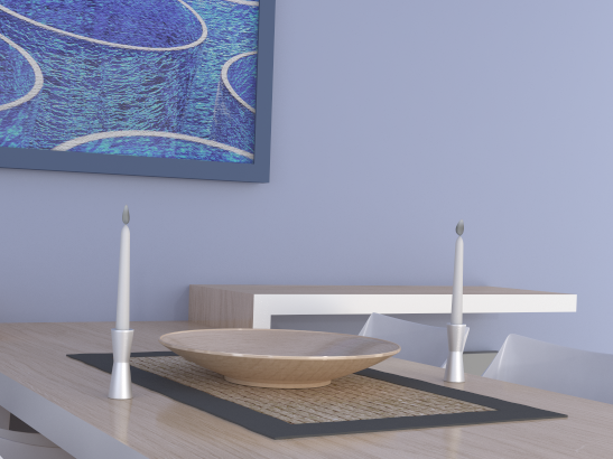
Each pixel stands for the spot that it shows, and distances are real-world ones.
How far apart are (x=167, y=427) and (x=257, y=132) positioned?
1952mm

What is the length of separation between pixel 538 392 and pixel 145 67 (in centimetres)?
170

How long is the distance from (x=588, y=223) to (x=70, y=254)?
2.25 meters

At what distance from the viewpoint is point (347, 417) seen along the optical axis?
166 cm

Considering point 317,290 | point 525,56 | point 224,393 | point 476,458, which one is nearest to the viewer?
point 476,458

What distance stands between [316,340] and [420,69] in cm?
183

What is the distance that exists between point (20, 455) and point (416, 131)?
230 centimetres

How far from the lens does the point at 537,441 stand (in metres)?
1.54

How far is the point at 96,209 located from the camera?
3.15m

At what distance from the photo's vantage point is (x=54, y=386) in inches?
72.7

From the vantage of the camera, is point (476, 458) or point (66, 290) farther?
point (66, 290)

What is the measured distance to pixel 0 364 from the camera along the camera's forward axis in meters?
2.11

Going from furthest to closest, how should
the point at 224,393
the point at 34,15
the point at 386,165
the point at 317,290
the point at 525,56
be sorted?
the point at 525,56 → the point at 386,165 → the point at 317,290 → the point at 34,15 → the point at 224,393

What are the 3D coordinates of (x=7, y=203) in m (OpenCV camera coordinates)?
(-0.92, -0.08, 3.00)

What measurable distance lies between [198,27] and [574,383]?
166 cm

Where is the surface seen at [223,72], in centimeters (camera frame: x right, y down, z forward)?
(-28, -52, 330)

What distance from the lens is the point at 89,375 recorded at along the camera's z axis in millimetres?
2003

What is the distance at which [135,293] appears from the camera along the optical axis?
322cm

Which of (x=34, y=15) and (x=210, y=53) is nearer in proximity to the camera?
(x=34, y=15)

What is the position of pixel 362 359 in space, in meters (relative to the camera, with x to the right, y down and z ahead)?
(0.10, 0.24, 1.85)

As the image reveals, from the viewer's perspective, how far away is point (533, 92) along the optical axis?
410cm

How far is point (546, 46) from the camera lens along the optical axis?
4126 millimetres

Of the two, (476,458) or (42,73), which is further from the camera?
(42,73)
